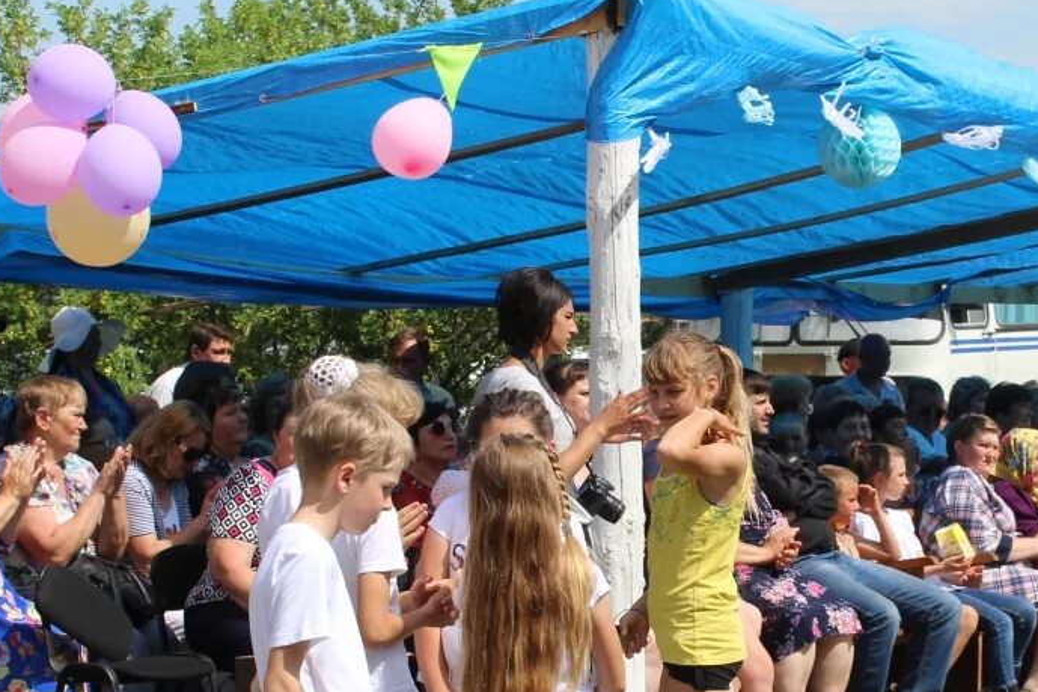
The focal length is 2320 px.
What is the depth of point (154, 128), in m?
8.625
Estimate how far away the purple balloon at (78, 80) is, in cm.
828.1
